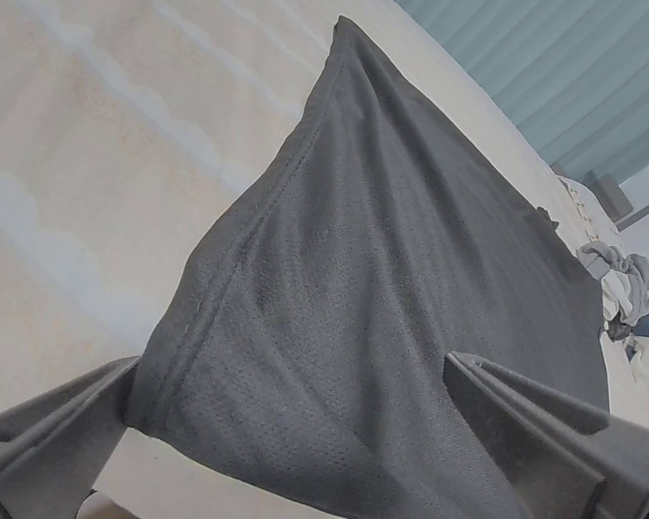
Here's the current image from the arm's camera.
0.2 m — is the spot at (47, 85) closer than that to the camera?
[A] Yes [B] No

A

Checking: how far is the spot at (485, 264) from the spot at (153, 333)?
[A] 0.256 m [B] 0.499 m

A

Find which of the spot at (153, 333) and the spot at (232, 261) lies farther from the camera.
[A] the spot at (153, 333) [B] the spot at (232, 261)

B

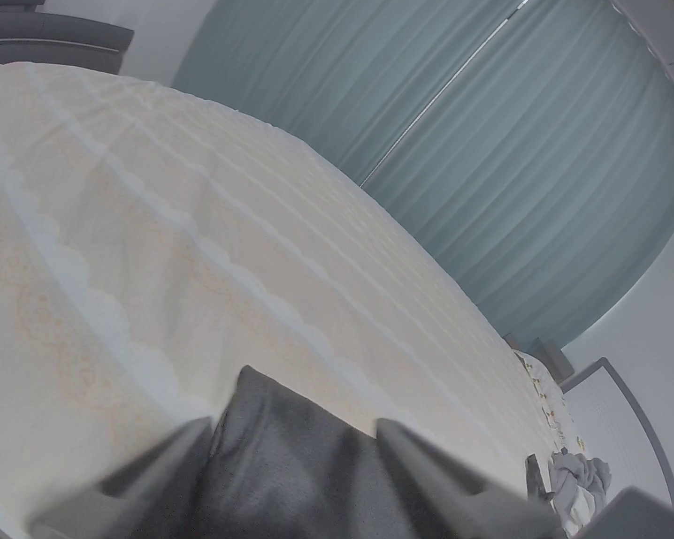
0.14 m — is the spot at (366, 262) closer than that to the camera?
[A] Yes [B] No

B

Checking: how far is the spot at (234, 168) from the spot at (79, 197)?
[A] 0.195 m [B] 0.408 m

A

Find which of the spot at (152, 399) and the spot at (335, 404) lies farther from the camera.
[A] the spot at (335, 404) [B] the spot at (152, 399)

A

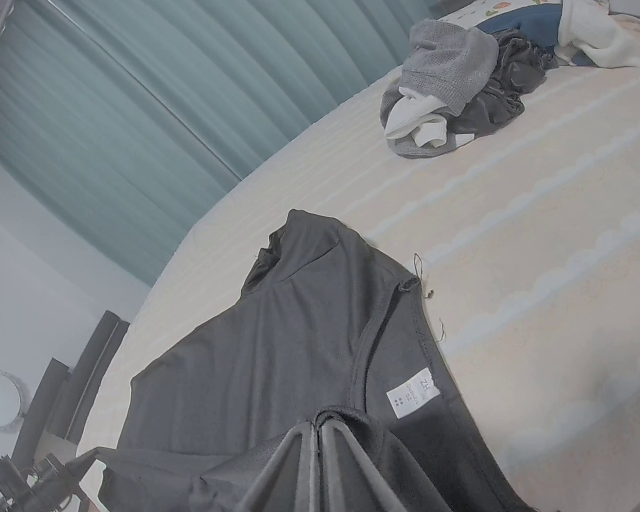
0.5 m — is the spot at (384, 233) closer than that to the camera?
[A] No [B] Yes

B

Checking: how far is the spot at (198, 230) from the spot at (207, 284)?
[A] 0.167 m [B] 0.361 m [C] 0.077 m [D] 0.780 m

D

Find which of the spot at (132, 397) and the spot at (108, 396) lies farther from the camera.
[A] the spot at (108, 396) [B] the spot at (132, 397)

A

